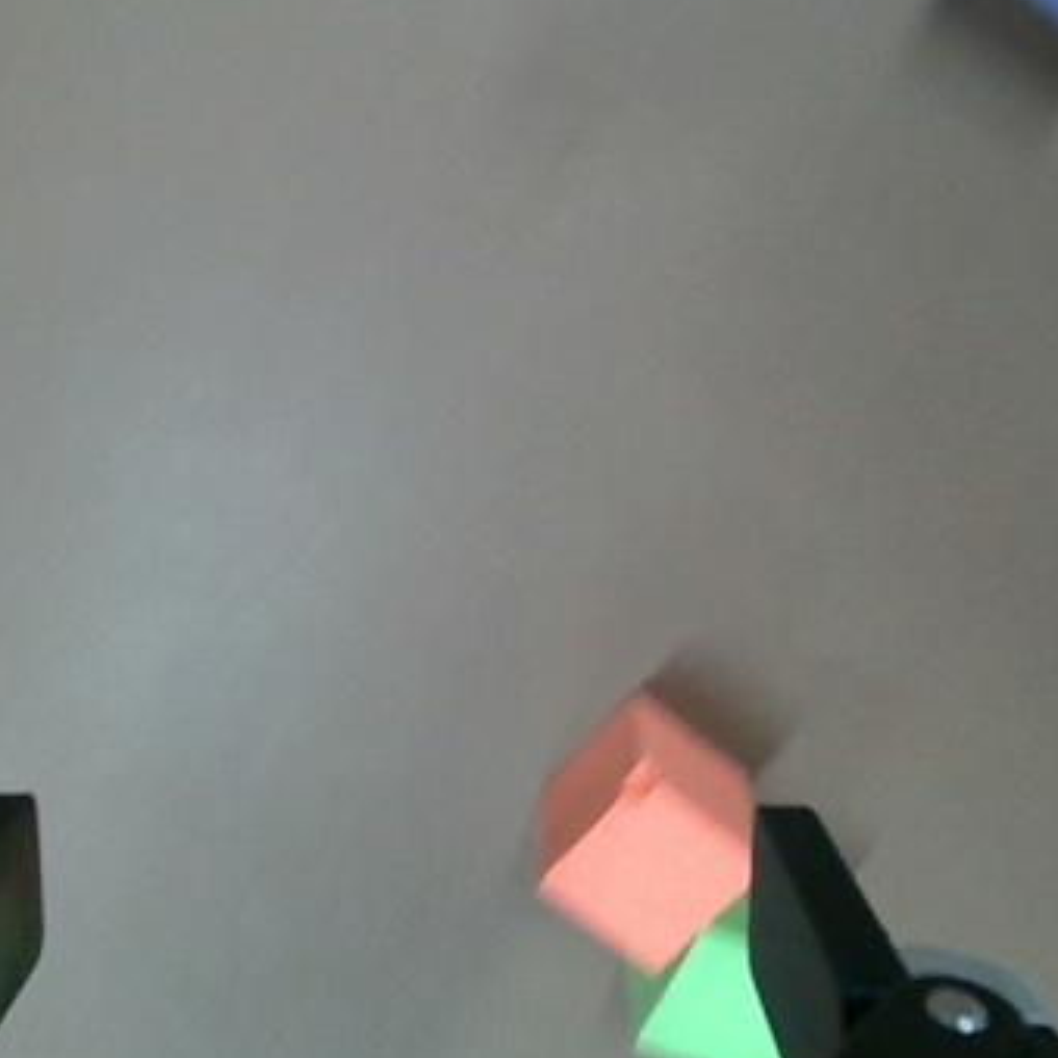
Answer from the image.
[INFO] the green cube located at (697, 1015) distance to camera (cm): 46.1
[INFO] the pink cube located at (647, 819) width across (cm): 8.2
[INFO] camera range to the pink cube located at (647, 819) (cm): 43.2
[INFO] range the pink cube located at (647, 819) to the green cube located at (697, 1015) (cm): 9.3
